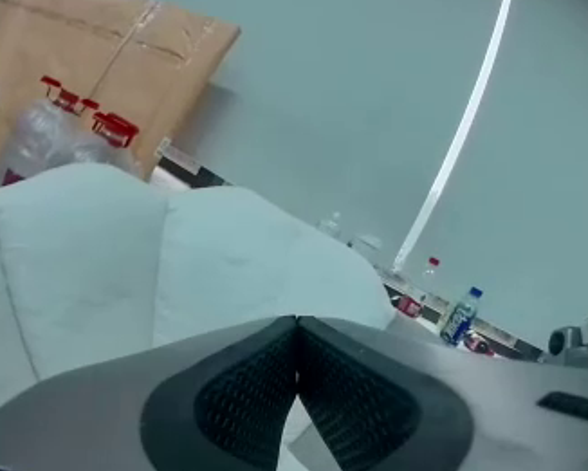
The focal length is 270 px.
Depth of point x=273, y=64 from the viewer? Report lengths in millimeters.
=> Looks like 1041 millimeters.
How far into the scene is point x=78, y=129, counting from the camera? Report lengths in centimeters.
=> The camera is 59.4 centimeters from point x=78, y=129.
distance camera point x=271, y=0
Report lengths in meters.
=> I'd say 1.007 meters.
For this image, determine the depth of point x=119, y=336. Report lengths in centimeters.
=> 32.4 centimeters, roughly.
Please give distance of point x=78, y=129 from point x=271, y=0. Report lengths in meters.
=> About 1.061 meters apart.
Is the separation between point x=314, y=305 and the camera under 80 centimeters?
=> Yes
